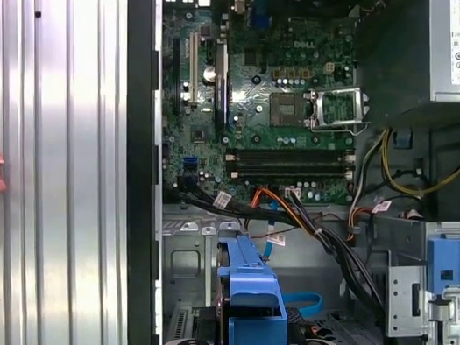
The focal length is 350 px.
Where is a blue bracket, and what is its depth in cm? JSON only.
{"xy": [257, 336], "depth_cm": 12.2}
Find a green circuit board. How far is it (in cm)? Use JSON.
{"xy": [266, 54], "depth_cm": 44.1}
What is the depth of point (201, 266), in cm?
44.8
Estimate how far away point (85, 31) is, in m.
0.45
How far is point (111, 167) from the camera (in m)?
0.45
